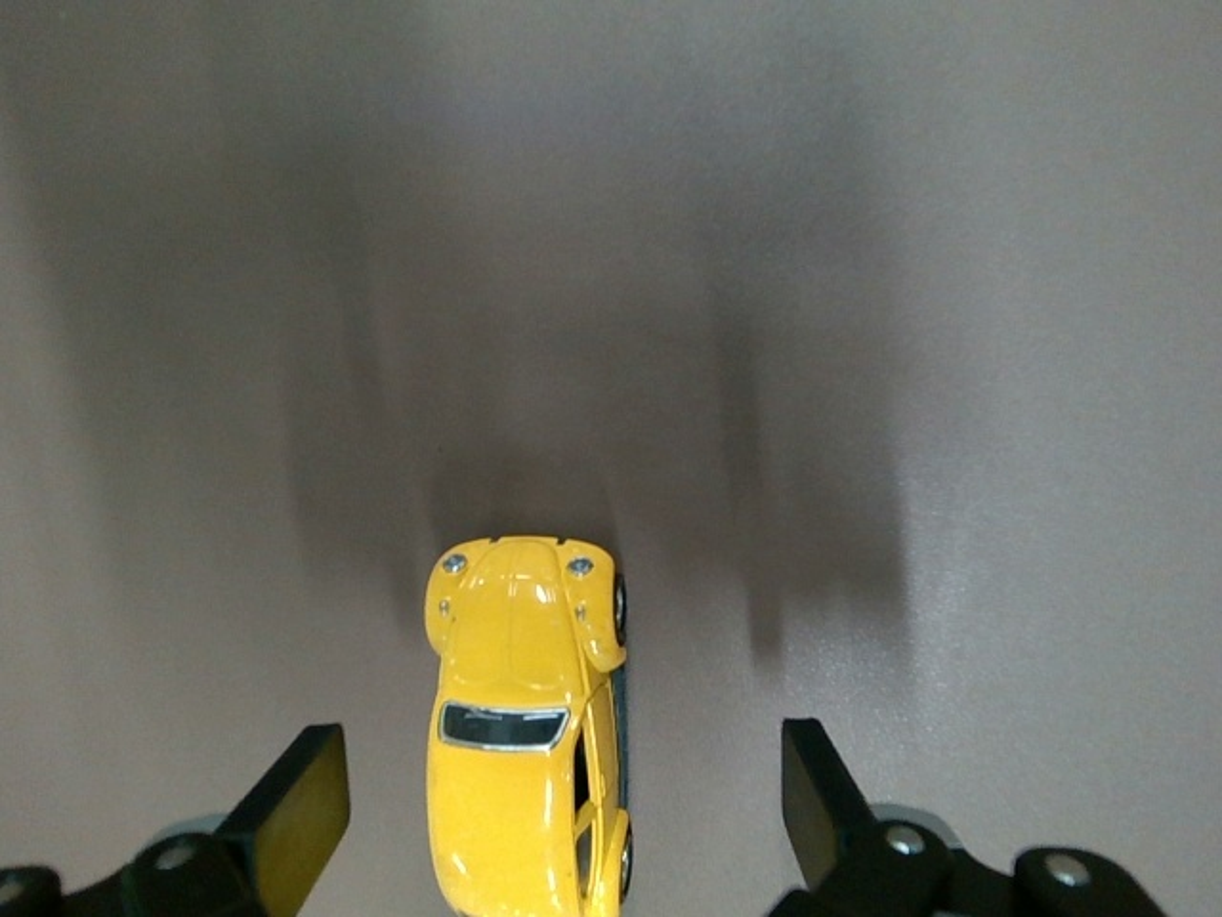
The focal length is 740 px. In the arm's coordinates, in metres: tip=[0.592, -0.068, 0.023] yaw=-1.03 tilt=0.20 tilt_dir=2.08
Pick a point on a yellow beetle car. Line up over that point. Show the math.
Yellow beetle car: pixel (522, 738)
Spot straight below the gripper: (567, 730)
Error right in the image ≈ -0.006 m
Error up in the image ≈ 0.005 m
Image right, in the arm's axes = (cos(yaw), sin(yaw)) = (cos(-1.03), sin(-1.03)) = (0.515, -0.857)
Image up, in the arm's axes = (-sin(yaw), cos(yaw)) = (0.857, 0.515)
Move = error right * image right + error up * image up = -0.006 * (0.515, -0.857) + 0.005 * (0.857, 0.515) = (0.001, 0.008) m
Goal = tip + move = (0.592, -0.068) + (0.001, 0.008) = (0.593, -0.060) m
Distance to move = sqrt(0.001^2 + 0.008^2) = 0.008 m
Lined up before moving (within 0.02 m)? 0.008 < 0.02, so yes
